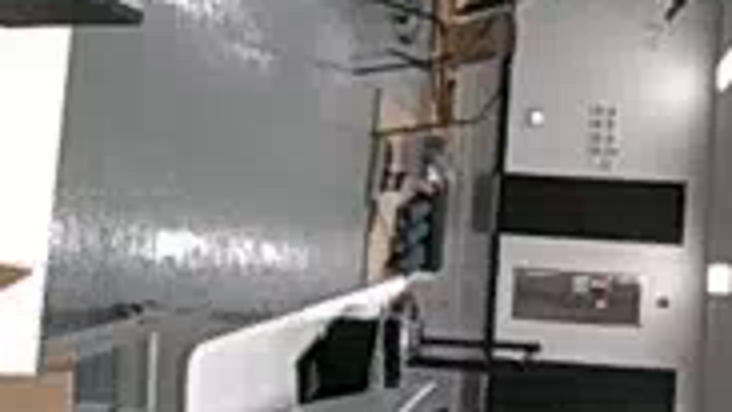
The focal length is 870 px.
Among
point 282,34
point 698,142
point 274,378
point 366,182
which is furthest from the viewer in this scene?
point 698,142

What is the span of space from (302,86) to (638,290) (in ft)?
21.93

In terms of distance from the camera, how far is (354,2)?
4201mm

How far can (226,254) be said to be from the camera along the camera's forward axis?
10.143ft

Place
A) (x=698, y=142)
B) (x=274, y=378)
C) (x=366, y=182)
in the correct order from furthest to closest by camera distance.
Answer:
(x=698, y=142)
(x=366, y=182)
(x=274, y=378)

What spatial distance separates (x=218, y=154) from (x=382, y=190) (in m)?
1.97

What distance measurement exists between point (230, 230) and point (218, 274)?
0.548 ft

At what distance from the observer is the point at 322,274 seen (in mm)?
4054

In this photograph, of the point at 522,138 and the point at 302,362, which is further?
the point at 522,138

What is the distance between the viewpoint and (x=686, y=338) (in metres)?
9.21

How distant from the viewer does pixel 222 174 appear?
3.04 m

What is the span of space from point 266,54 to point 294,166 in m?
0.53

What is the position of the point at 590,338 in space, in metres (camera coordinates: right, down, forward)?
(2.527, 1.494, 9.508)

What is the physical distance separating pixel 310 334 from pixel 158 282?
121.8 centimetres

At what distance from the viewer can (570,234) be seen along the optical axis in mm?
9455

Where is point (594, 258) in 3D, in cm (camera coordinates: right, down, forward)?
(254.3, 57.9, 940.8)

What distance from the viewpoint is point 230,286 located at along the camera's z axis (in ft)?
10.24

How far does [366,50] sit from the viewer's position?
4452 mm

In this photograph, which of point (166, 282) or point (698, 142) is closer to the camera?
point (166, 282)

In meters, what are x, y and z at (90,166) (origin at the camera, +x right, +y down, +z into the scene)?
(-0.679, -0.100, 2.322)

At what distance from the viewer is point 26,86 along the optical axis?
1.981ft

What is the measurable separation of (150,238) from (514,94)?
287.01 inches

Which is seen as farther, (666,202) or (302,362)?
(666,202)
